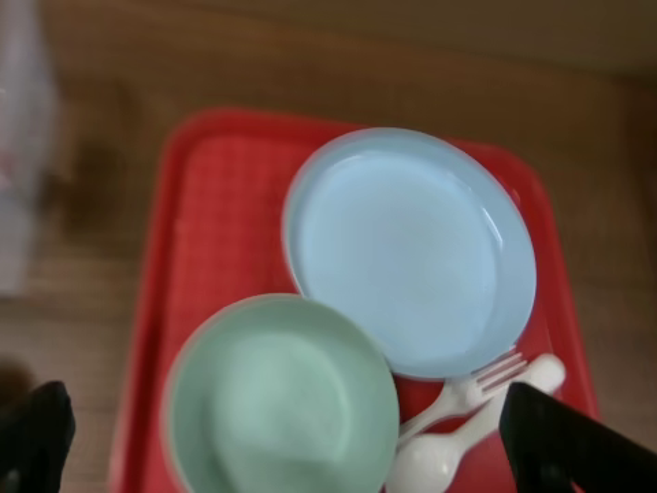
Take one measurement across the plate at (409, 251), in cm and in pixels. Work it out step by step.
Actual size ≈ 18.8 cm
Edge pixels: (308, 159), (517, 335)
Size in the image = √((517 - 308)² + (335 - 159)²) = 273 px
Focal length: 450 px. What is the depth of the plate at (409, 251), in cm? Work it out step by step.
Distance from the camera = focal length · actual size / size in the image = 450 · 18.8 / 273 = 31.0 cm
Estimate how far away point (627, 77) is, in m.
0.459
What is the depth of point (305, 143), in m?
0.346
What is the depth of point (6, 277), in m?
0.261
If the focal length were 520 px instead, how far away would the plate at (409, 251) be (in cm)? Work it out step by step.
Distance from the camera = focal length · actual size / size in the image = 520 · 18.8 / 273 = 35.8 cm
